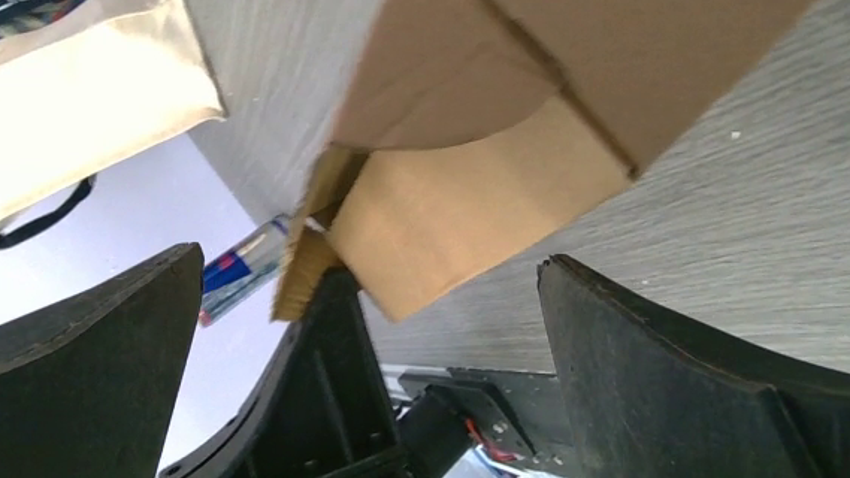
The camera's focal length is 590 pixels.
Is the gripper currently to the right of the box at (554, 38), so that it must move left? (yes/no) No
